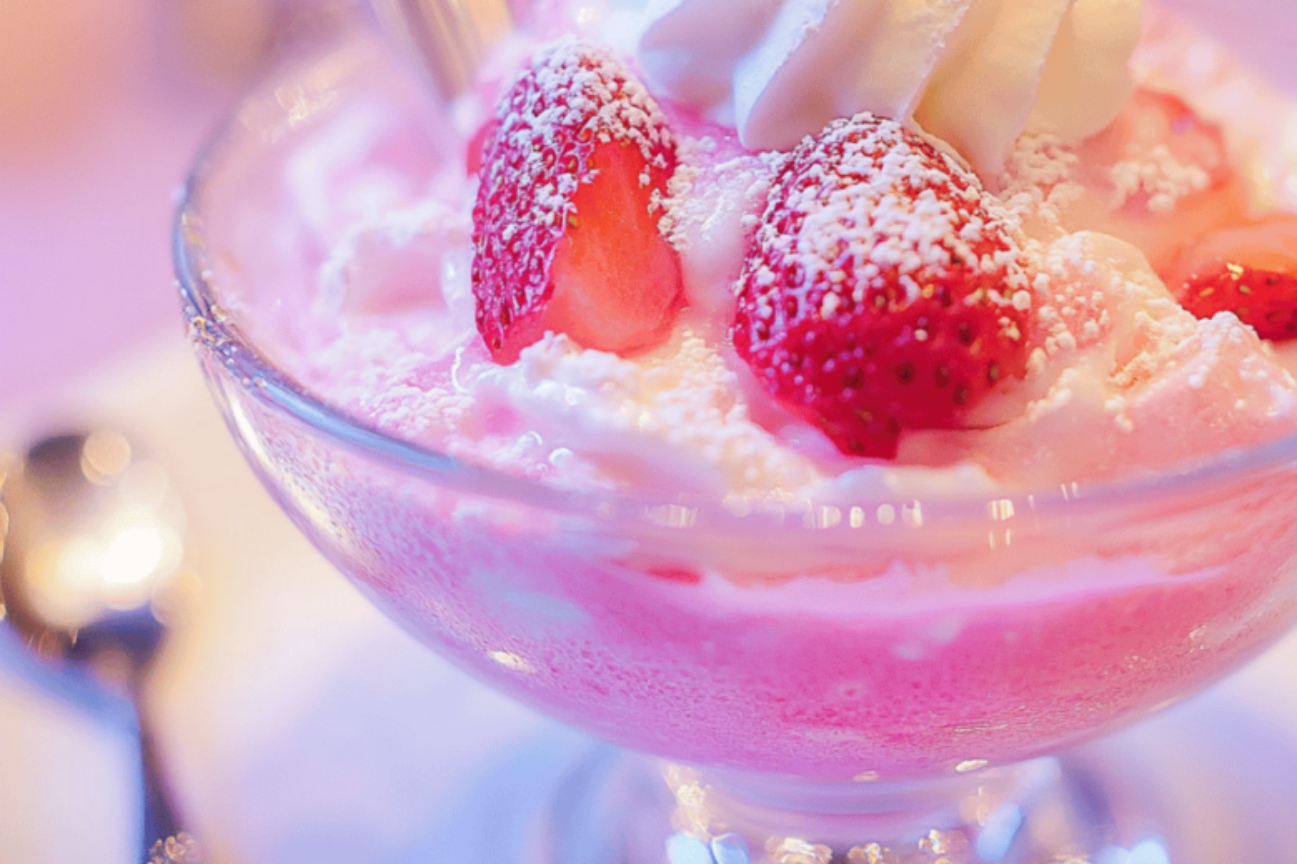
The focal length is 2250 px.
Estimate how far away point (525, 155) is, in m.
0.20
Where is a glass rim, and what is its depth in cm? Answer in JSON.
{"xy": [929, 511], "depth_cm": 17.1}
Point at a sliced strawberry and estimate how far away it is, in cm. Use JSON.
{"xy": [879, 288], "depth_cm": 18.5}
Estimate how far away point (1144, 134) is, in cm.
22.5
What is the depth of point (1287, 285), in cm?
20.9
